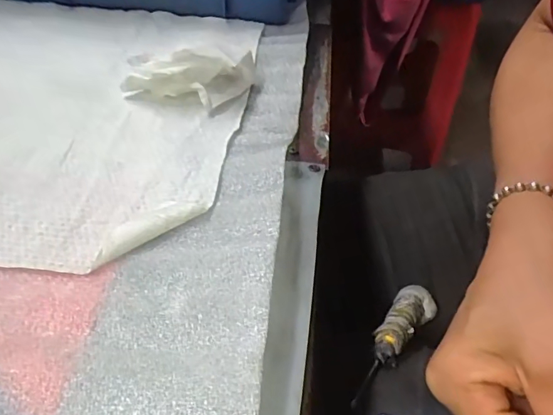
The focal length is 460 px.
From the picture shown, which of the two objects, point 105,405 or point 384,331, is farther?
point 384,331

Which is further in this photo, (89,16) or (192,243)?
(89,16)

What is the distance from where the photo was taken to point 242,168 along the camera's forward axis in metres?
0.257

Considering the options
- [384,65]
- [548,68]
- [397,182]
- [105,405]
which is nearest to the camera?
[105,405]

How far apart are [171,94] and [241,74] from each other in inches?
2.26

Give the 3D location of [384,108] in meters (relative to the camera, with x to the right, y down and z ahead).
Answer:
(0.242, -0.222, 1.022)

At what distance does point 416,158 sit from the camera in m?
1.210

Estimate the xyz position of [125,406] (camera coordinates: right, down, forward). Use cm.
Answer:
(-5.8, 7.6, 17.5)

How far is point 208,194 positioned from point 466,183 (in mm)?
245

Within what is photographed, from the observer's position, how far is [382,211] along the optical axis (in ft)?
1.197

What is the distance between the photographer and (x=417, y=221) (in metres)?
0.366

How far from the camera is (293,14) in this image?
16.96 inches

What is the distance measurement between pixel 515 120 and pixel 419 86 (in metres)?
0.791

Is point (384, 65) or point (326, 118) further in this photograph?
point (384, 65)

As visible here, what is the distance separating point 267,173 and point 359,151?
88.5 centimetres

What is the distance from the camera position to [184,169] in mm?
268

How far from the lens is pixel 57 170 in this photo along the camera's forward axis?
277 millimetres

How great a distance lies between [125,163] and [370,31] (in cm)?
73.9

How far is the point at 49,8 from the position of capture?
423mm

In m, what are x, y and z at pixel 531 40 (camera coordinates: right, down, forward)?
(0.177, -0.116, 0.316)

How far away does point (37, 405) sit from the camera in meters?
0.177

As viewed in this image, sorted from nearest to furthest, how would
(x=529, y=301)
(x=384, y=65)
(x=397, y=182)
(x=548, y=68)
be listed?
(x=529, y=301) → (x=548, y=68) → (x=397, y=182) → (x=384, y=65)

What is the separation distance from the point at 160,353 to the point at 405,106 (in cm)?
97.9
